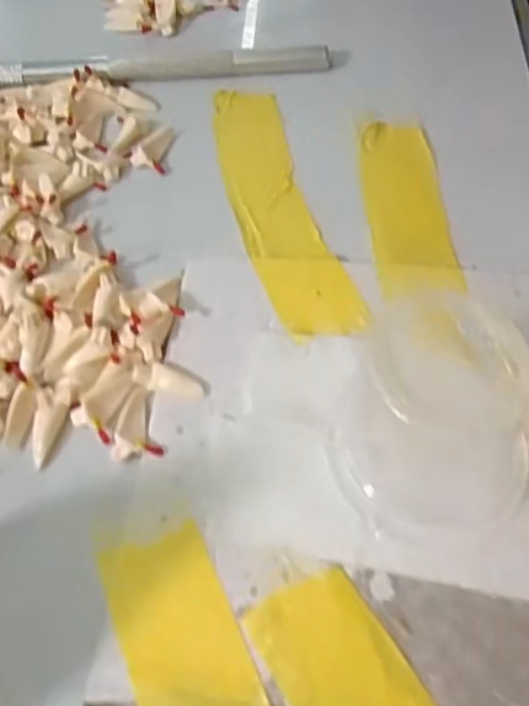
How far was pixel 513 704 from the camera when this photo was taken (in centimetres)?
13.3

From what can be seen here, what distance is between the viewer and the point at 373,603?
140 mm

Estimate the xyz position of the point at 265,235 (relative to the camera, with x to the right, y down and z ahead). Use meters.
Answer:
(0.000, -0.031, 0.185)

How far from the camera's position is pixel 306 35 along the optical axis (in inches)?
8.99

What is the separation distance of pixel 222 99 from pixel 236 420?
0.350ft

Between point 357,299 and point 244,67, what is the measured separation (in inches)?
3.63

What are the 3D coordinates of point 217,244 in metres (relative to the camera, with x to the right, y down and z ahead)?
(-0.012, -0.029, 0.185)

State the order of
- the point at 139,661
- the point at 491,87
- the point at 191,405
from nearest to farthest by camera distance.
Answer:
the point at 139,661, the point at 191,405, the point at 491,87

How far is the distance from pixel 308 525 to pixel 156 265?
0.076m

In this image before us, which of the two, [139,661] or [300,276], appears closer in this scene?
[139,661]

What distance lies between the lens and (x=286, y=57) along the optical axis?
0.212 m

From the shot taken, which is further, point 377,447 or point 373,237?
point 373,237

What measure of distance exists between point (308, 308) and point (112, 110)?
3.72 inches

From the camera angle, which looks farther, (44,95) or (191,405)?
(44,95)

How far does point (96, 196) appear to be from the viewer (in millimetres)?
197

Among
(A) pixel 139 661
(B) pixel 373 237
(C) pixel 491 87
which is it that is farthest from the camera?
(C) pixel 491 87

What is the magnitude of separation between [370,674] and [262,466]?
0.040 meters

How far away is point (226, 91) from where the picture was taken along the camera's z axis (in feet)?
0.704

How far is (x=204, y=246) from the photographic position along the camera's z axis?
18.5 cm

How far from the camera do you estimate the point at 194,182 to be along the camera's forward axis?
0.197 m

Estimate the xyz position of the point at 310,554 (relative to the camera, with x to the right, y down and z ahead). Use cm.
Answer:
(0.8, 3.5, 14.4)

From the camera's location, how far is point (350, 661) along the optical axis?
13.7cm

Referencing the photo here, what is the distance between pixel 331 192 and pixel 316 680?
113 mm
